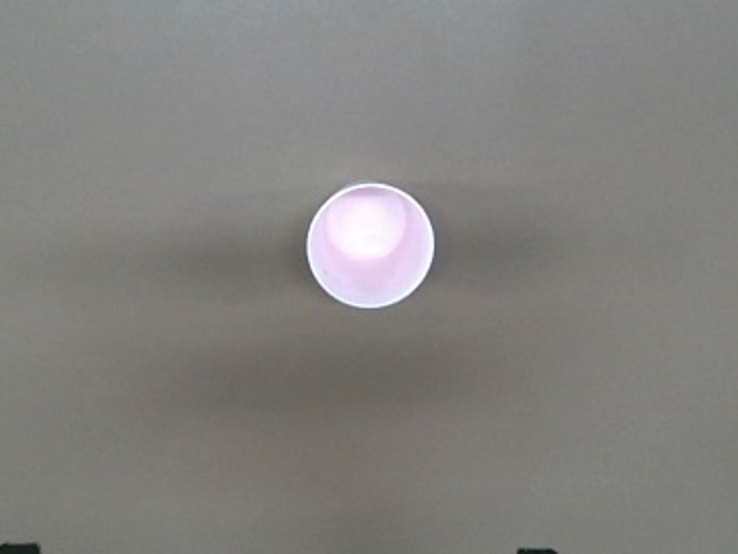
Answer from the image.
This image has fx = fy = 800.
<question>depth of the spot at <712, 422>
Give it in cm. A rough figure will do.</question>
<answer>The distance between the lens and the spot at <712, 422> is 62 centimeters.</answer>
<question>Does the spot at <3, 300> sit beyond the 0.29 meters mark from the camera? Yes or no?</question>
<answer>Yes.</answer>
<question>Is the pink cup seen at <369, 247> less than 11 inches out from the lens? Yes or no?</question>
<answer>No.</answer>
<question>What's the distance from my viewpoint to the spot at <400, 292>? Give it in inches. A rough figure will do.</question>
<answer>Looking through the camera, the spot at <400, 292> is about 21 inches away.</answer>
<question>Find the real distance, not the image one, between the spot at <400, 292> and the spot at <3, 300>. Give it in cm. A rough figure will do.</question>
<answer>The real-world distance between the spot at <400, 292> and the spot at <3, 300> is approximately 28 centimeters.</answer>
